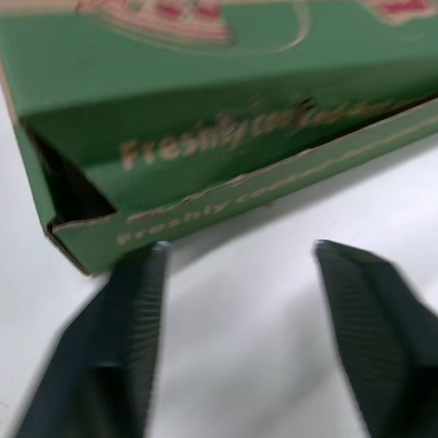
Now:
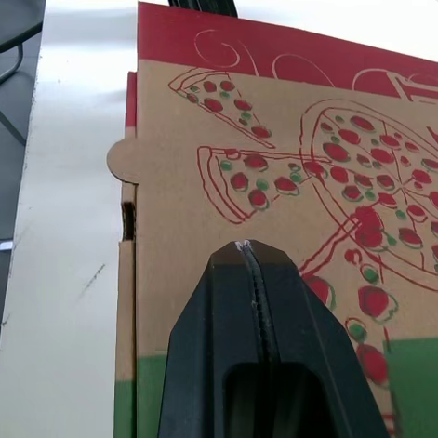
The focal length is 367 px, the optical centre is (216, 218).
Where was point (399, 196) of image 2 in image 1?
out of view
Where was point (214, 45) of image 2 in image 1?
out of view
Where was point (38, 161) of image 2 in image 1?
out of view
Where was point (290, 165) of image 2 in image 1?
out of view
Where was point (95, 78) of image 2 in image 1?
out of view
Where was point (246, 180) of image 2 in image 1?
out of view
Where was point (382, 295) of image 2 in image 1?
out of view
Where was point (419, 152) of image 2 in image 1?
out of view
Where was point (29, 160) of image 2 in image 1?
out of view
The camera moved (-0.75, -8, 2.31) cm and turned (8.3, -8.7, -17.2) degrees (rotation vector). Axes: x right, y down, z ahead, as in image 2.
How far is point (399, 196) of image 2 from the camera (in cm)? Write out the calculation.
Match in image 1: out of view, so can't triangulate
Estimated depth ≈ 14.2 cm
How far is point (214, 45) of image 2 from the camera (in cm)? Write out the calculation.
Match in image 1: out of view, so can't triangulate
Estimated depth ≈ 17.1 cm
